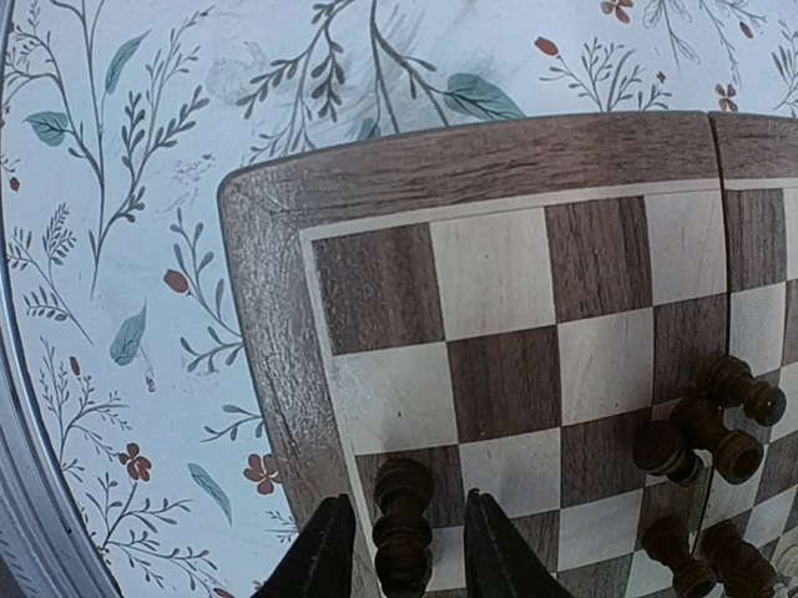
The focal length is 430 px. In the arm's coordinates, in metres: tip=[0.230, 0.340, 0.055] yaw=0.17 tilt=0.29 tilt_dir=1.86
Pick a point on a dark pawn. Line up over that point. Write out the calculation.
Dark pawn: pixel (727, 379)
Going straight down, the gripper lands at: (406, 513)
Gap right in the picture: about 0.096 m
Gap up in the picture: about 0.024 m
Picture right, in the arm's axes = (cos(yaw), sin(yaw)) = (cos(0.17), sin(0.17)) = (0.986, 0.169)
Picture up, in the arm's axes = (-sin(yaw), cos(yaw)) = (-0.169, 0.986)
Move = gap right * picture right + gap up * picture up = 0.096 * (0.986, 0.169) + 0.024 * (-0.169, 0.986) = (0.091, 0.040) m
Target = tip + move = (0.230, 0.340) + (0.091, 0.040) = (0.321, 0.380) m
Length of the move = sqrt(0.091^2 + 0.040^2) = 0.099 m
Lined up already (within 0.02 m)? 0.099 >= 0.02, so no
